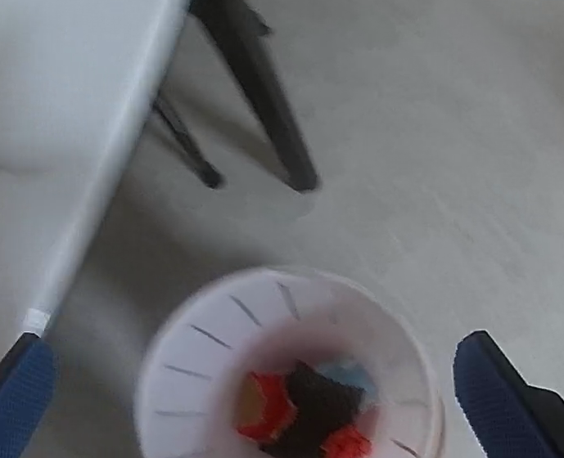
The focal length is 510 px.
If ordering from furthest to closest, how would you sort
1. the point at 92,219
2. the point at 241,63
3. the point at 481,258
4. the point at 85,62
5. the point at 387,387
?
the point at 481,258
the point at 241,63
the point at 387,387
the point at 85,62
the point at 92,219

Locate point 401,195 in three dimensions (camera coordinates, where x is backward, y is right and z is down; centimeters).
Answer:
(-99.1, 23.9, -6.5)

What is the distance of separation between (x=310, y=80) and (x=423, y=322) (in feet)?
1.924

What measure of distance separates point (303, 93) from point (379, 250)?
1.306 feet

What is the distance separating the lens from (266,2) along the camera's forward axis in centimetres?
121.8

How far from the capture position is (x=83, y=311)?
101.8 centimetres

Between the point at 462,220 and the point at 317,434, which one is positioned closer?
the point at 317,434

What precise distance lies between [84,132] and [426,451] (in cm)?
33.4

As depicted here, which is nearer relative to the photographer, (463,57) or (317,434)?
(317,434)

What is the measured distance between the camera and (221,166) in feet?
3.524

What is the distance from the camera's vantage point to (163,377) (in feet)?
1.440

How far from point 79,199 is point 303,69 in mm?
975

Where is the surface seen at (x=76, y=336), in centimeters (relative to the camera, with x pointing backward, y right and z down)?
(-100.2, -43.6, 23.5)

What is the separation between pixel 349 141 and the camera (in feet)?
3.439

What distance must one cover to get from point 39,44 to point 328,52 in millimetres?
945

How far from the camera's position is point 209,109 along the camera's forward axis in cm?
113.1

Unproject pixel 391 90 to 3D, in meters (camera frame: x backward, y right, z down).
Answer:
(-1.073, 0.245, -0.304)

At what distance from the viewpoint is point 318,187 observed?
102.4cm

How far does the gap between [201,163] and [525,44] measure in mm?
817

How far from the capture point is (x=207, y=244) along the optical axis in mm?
1021

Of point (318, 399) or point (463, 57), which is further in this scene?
point (463, 57)

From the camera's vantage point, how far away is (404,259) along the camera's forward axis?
0.947 m

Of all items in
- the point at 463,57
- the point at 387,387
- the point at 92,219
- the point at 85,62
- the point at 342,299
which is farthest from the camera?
the point at 463,57
